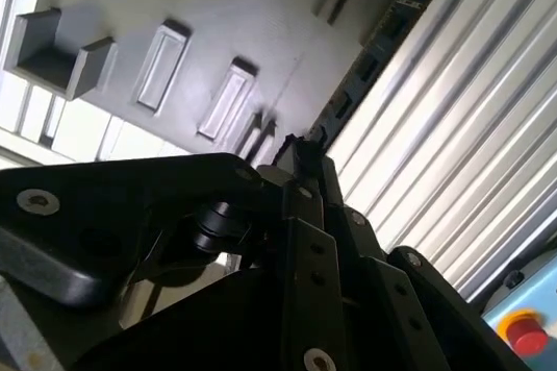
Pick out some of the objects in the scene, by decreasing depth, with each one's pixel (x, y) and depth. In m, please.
gray rectangular block: [227, 104], 0.270 m
gray rectangular block: [162, 62], 0.256 m
gray open box: [33, 54], 0.239 m

